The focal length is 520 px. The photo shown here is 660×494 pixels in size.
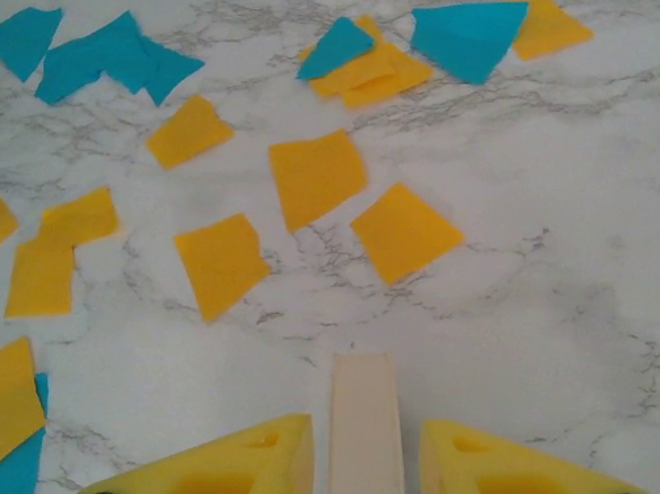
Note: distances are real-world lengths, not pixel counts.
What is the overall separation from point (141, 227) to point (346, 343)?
0.151 meters

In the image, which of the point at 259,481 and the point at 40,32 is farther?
the point at 40,32

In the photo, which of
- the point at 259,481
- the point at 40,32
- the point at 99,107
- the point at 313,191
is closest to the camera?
the point at 259,481

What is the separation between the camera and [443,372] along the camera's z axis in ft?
0.825

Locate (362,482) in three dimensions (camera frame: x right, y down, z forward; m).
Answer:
(0.005, 0.039, 0.085)

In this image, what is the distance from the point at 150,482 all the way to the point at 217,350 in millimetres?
217

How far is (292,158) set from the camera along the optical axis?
0.329 metres

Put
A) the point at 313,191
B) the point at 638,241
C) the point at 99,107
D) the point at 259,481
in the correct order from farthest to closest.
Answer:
1. the point at 99,107
2. the point at 313,191
3. the point at 638,241
4. the point at 259,481

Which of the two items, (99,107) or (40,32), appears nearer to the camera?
(99,107)

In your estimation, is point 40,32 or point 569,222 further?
point 40,32

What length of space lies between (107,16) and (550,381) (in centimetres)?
42.8

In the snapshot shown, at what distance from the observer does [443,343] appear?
0.847 ft

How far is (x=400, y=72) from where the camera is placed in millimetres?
344

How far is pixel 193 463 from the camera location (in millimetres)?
73

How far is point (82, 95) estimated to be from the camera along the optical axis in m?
0.392

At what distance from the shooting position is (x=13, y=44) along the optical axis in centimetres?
43.6

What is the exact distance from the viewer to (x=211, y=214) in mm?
321

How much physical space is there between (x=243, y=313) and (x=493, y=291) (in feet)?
0.441

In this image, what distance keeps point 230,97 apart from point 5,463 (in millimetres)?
251

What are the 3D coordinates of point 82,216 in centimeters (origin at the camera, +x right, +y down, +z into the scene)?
(-15.8, -2.0, 33.9)

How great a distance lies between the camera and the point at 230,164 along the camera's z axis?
0.336 m

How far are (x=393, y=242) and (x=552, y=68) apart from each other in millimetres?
160

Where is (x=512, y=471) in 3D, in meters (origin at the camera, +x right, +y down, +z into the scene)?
(0.025, 0.030, 0.068)
